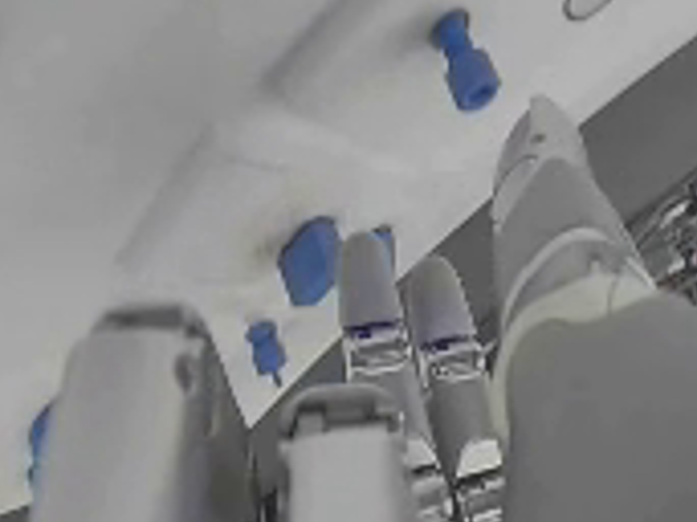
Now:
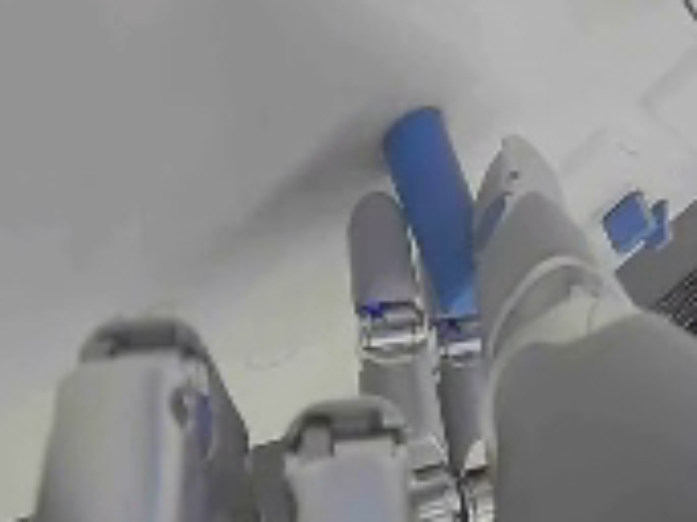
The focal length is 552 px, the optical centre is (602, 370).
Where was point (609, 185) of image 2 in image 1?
[266, 211]
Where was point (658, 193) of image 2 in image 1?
[373, 218]
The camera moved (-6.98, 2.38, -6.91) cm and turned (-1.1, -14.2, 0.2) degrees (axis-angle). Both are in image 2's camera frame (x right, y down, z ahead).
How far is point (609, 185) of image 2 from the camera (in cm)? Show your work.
Match in image 1: (266, 211)
Lens distortion: too large to triangulate
Estimated depth ≈ 24.6 cm
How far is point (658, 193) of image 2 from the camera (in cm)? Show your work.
Match in image 1: (373, 218)
Lens distortion: too large to triangulate
Estimated depth ≈ 29.5 cm
